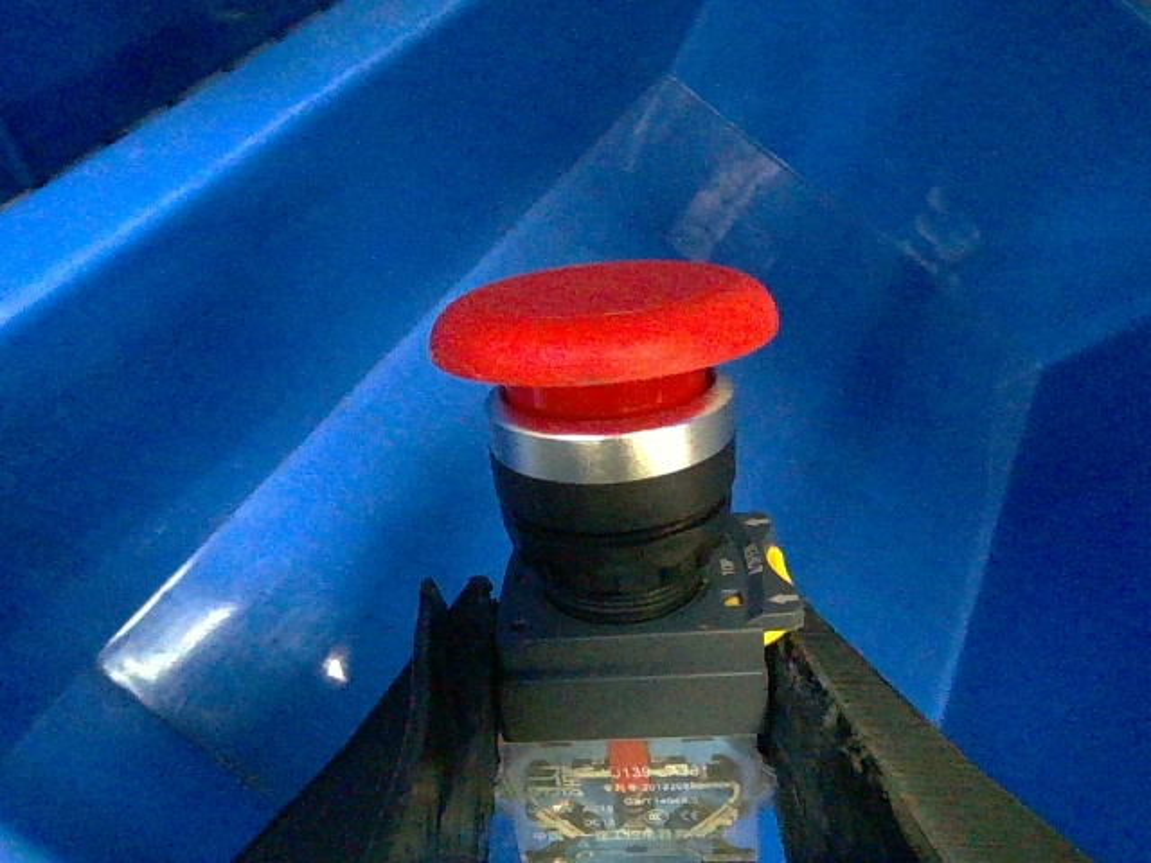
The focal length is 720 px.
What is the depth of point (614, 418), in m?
0.073
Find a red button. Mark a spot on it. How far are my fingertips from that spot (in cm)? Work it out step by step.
Where the fingertips would meet: at (632, 601), depth ≈ 10.0 cm
Red button: at (597, 340), depth ≈ 6.6 cm
Ahead = object depth - fingertip depth = 6.6 - 10.0 = -3.4 cm
Right of the fingertips ≈ -0.6 cm
Down from the fingertips ≈ -3.2 cm
Straight-line distance = sqrt(ahead^2 + right^2 + down^2) = sqrt((-3.4)^2 + (-0.6)^2 + (-3.2)^2) = 4.7 cm
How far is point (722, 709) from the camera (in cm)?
8.2
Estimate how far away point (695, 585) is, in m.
0.084
